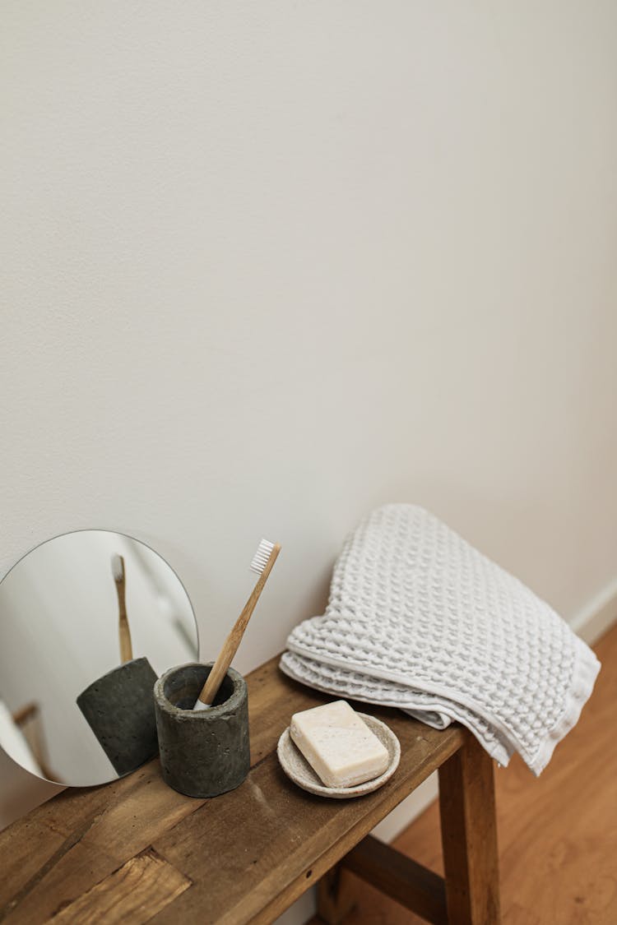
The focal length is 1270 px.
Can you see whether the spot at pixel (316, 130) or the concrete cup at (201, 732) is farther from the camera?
The spot at pixel (316, 130)
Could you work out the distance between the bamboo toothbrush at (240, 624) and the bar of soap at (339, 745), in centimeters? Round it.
13cm
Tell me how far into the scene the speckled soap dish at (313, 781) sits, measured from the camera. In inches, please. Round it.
41in
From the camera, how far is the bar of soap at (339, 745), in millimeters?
1054mm
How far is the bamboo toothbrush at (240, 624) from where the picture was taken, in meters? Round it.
1.05m
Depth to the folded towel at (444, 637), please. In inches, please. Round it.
46in
